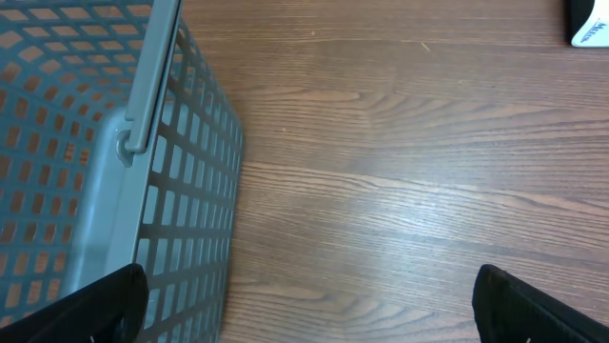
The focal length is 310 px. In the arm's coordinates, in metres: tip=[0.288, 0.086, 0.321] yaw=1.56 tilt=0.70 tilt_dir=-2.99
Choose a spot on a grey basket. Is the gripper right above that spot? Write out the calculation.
Grey basket: pixel (131, 187)
Going straight down, the gripper lands at: (338, 255)
Gap right in the image ≈ -0.113 m
Gap up in the image ≈ 0.045 m
Image right, in the arm's axes = (cos(yaw), sin(yaw)) = (cos(1.56), sin(1.56)) = (0.011, 1.000)
Image up, in the arm's axes = (-sin(yaw), cos(yaw)) = (-1.000, 0.011)
Move = gap right × image right + gap up × image up = -0.113 × (0.011, 1.000) + 0.045 × (-1.000, 0.011) = (-0.046, -0.113) m
New position = tip + move = (0.288, 0.086) + (-0.046, -0.113) = (0.242, -0.027) m
Length of the move = √((-0.046)² + (-0.113)²) = 0.122 m
Lined up (within 0.02 m)? 0.122 ≥ 0.02, so no
